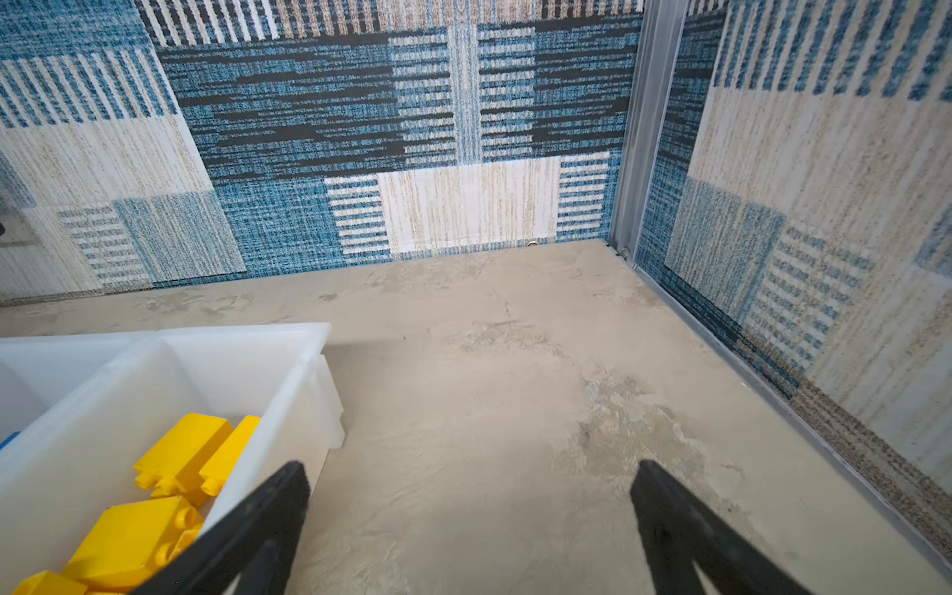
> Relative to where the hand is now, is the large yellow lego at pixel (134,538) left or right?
Easy: left.
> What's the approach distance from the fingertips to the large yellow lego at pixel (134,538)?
38 mm.
